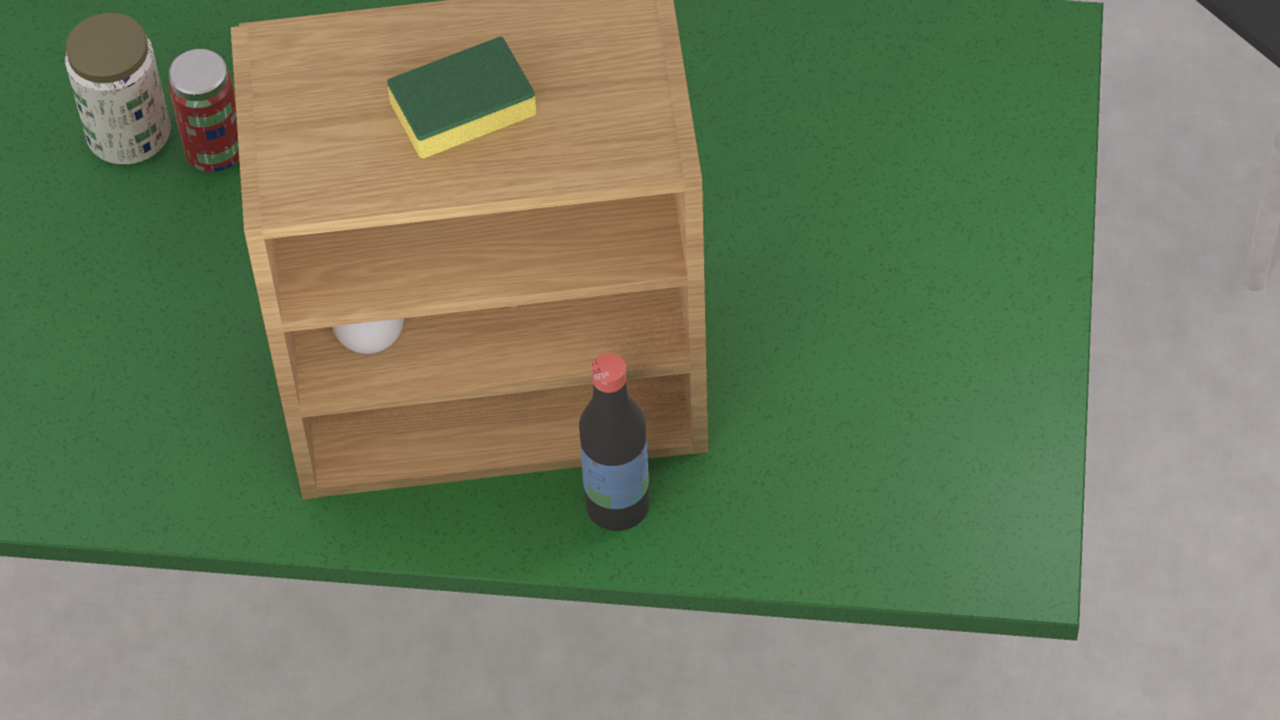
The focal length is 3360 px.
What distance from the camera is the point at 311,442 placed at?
10.293 ft

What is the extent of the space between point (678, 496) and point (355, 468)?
303mm

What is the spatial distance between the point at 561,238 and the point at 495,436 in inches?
11.38

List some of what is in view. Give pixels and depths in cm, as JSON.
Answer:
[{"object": "jar", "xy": [117, 88], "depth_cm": 326.1}]

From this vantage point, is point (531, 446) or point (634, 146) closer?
point (634, 146)

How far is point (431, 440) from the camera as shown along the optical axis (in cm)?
316.0

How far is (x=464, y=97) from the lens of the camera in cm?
281.7

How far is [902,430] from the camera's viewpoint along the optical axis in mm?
3169

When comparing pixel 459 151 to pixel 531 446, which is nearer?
pixel 459 151

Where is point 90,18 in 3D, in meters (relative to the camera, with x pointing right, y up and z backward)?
(-0.537, 0.334, -3.285)

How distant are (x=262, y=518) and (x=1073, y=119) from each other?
0.906 meters

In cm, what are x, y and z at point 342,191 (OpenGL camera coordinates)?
(-24.8, 14.1, -280.6)

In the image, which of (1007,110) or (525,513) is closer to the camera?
(525,513)

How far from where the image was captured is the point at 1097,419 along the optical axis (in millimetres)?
4148

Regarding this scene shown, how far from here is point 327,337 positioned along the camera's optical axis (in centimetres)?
306.0

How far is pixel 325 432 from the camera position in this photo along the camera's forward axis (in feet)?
10.396

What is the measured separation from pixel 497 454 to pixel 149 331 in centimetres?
37.6

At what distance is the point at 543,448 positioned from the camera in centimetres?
315.2
